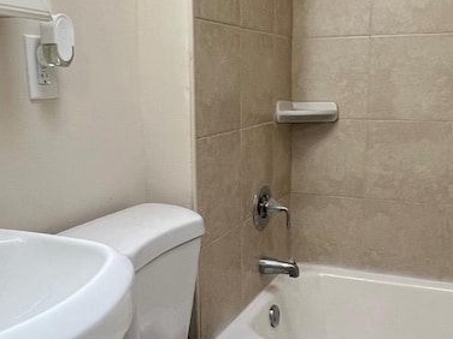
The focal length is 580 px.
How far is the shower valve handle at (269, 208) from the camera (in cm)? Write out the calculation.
Edge pixels: (264, 185), (264, 228)
Actual size ~ 13.5 cm
Size in pixels = 228 - 185 = 43 px
Depth = focal length * actual size / size in pixels = 580 * 13.5 / 43 = 182.1 cm
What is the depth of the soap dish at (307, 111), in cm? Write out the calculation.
Edge pixels: (275, 113), (339, 112)
Actual size ~ 22.0 cm
Size in pixels = sqrt((339 - 275)**2 + (113 - 112)**2) = 64 px
Depth = focal length * actual size / size in pixels = 580 * 22.0 / 64 = 199.4 cm
